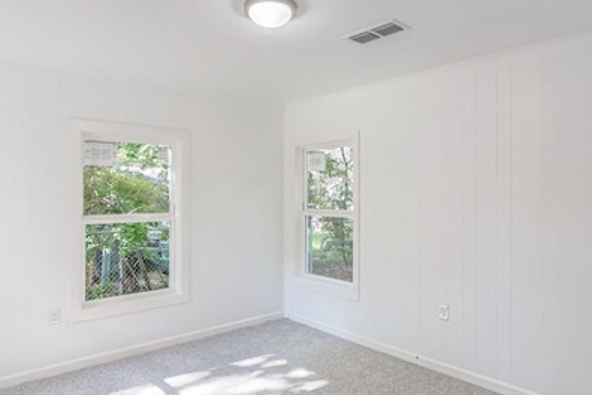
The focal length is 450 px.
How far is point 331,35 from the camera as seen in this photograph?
2785mm

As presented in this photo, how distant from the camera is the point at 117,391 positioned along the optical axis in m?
3.00

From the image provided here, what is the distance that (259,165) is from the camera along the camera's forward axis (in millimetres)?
4671

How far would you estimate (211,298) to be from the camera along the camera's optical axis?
4.27 metres

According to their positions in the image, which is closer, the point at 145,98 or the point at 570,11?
the point at 570,11

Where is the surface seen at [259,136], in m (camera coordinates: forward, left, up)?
(4.68, 0.40, 0.64)

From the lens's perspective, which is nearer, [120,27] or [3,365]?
[120,27]

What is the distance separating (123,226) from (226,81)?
5.08 feet

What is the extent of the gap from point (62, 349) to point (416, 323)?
9.21ft

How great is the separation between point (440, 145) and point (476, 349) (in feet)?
4.98

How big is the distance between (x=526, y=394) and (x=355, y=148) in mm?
2254

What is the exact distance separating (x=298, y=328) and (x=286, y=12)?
3198mm

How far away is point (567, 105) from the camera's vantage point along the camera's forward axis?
115 inches

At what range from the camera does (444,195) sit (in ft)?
11.6

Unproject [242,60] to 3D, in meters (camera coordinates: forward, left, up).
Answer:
(3.25, 0.40, 1.01)

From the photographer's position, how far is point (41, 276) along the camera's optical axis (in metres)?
3.18

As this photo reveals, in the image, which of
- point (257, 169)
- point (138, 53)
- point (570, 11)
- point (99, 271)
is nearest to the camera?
point (570, 11)

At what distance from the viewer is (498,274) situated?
326 centimetres

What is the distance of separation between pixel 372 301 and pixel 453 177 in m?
1.32

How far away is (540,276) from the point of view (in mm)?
3056

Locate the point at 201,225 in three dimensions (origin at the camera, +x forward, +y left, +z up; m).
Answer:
(4.18, 0.92, -0.26)

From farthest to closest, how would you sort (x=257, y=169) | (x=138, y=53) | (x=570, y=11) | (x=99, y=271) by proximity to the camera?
1. (x=257, y=169)
2. (x=99, y=271)
3. (x=138, y=53)
4. (x=570, y=11)

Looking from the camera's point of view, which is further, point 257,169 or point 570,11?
point 257,169
